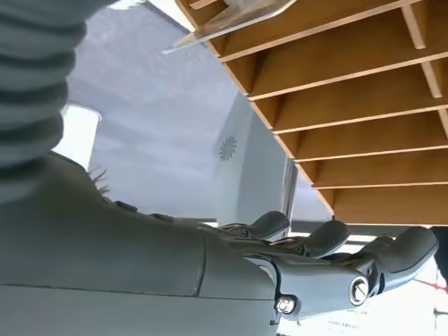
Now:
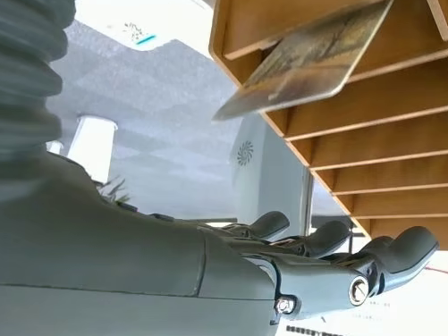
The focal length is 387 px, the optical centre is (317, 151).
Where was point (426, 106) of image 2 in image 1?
[382, 63]
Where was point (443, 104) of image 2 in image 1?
[397, 61]
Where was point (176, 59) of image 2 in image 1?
[166, 51]
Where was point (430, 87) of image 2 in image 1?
[387, 44]
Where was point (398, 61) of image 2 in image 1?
[354, 12]
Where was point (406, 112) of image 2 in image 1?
[363, 68]
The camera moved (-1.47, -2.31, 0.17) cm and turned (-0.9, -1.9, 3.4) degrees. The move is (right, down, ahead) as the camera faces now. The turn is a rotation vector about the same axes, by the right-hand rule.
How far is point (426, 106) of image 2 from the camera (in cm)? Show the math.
In image 1: (382, 63)
Lens distortion: small
Corrected for the turn = (382, 63) rotated by (0.9, 1.9, -3.4) degrees = (390, 52)
Parallax in y = 52 - 106 = -54 px
Pixels from centre = 52 - 151 = -99 px
Depth = (focal length * move down - pixels from centre * move ahead) / parallax = (387 * (-2.31) - (-99) * 0.17) / (-54) = (-893.97 - (-16.83)) / (-54) = -877.14 / (-54) = 16.2 cm
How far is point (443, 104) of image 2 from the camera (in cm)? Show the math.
In image 1: (397, 61)
Lens distortion: small
Corrected for the turn = (397, 61) rotated by (0.9, 1.9, -3.4) degrees = (405, 49)
Parallax in y = 49 - 104 = -55 px
Pixels from centre = 49 - 151 = -102 px
Depth = (focal length * move down - pixels from centre * move ahead) / parallax = (387 * (-2.31) - (-102) * 0.17) / (-55) = (-893.97 - (-17.34)) / (-55) = -876.63 / (-55) = 15.9 cm
